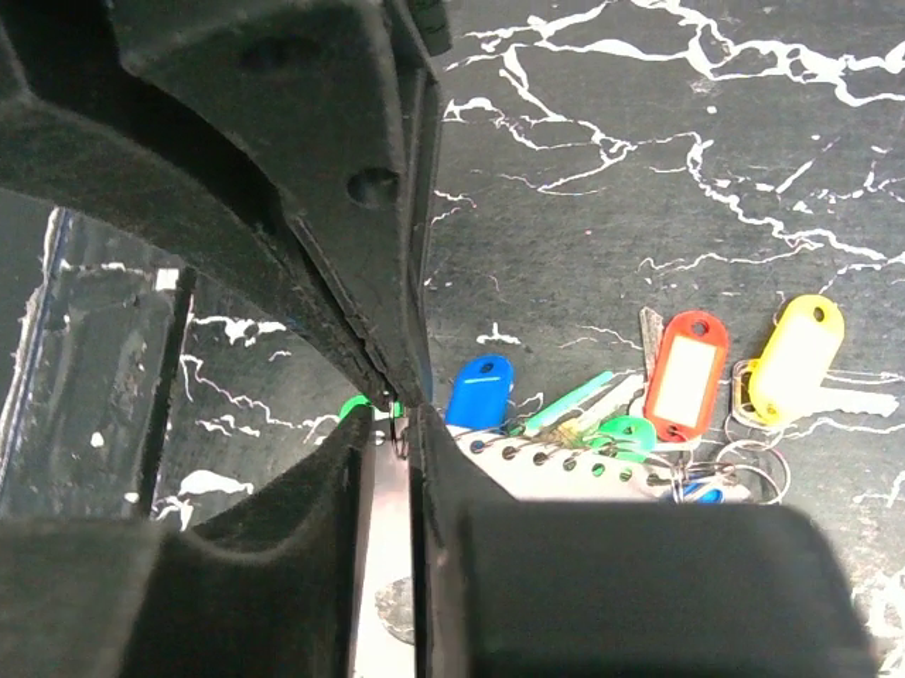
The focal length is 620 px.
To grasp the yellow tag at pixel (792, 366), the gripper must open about 0.023 metres.
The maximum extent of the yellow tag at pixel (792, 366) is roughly 0.051 metres.
